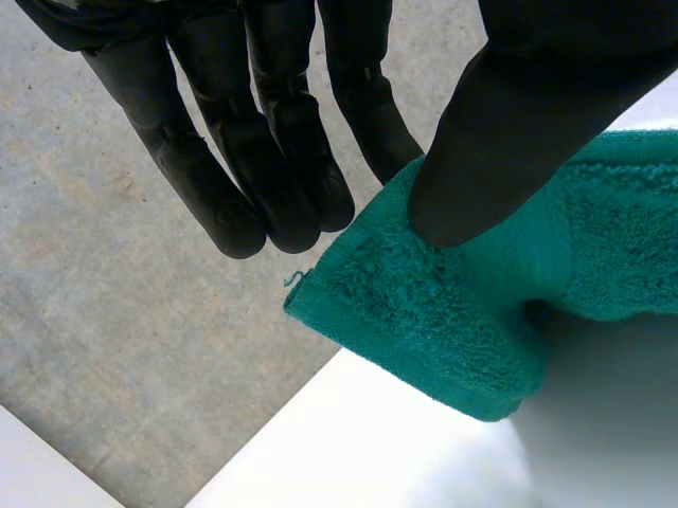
the surface at (113, 301) / the surface at (177, 482) distance: 0.29 m
the surface at (235, 332) depth estimate: 0.65 m
the surface at (49, 306) depth from viewpoint: 0.58 m
distance between the surface at (36, 315) and the surface at (120, 318): 0.11 m
the surface at (177, 482) camera range: 0.63 m
camera depth of the surface at (120, 318): 0.60 m
the surface at (113, 301) depth: 0.60 m
